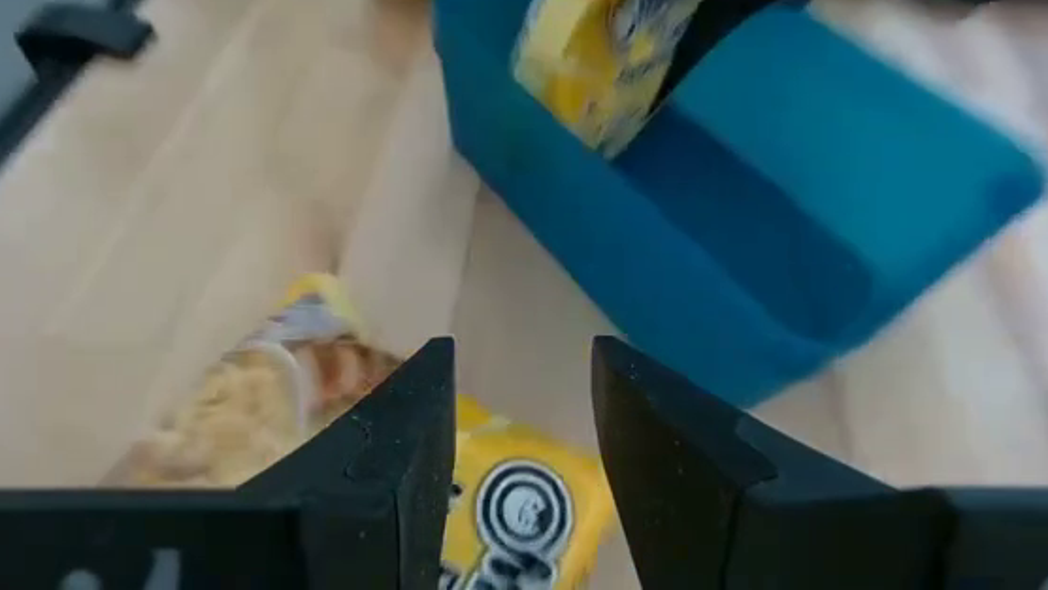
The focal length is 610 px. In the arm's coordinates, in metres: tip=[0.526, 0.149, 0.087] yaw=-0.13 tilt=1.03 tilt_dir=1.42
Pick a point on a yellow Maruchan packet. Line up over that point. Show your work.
Yellow Maruchan packet: at (613, 14)
Going straight down, the gripper lands at: (506, 460)
Offset right in the image ≈ 0.033 m
Offset up in the image ≈ 0.120 m
Image right, in the arm's axes = (cos(yaw), sin(yaw)) = (cos(-0.13), sin(-0.13)) = (0.992, -0.130)
Image up, in the arm's axes = (-sin(yaw), cos(yaw)) = (0.130, 0.992)
Move = offset right × image right + offset up × image up = 0.033 × (0.992, -0.130) + 0.120 × (0.130, 0.992) = (0.048, 0.115) m
Goal = tip + move = (0.526, 0.149) + (0.048, 0.115) = (0.574, 0.264) m
Distance to move = √(0.048² + 0.115²) = 0.125 m
Lined up before the move (within 0.02 m)? 0.125 ≥ 0.02, so no
